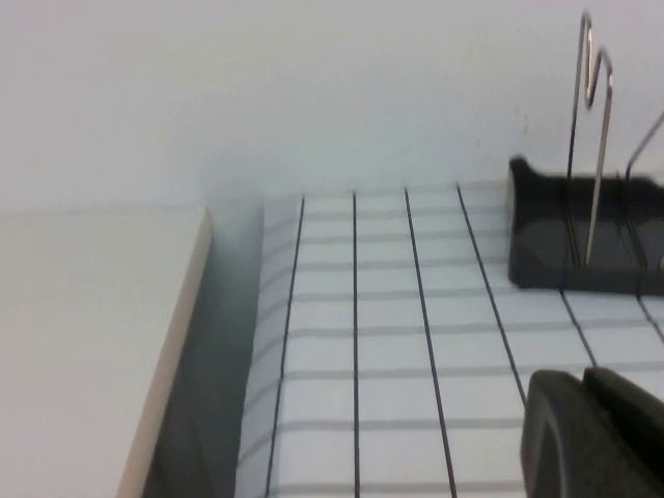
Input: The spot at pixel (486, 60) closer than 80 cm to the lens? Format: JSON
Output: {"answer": true}
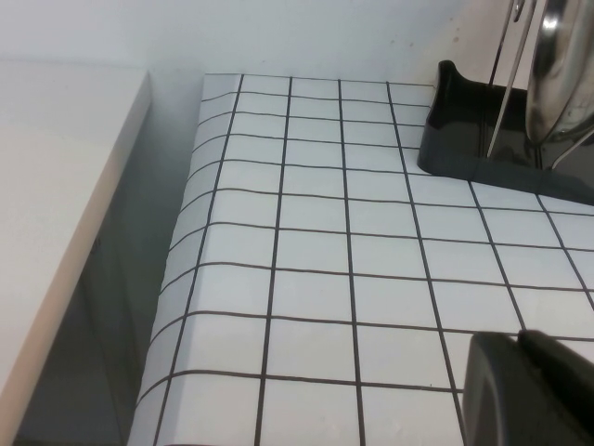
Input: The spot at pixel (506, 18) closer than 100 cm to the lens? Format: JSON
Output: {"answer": true}
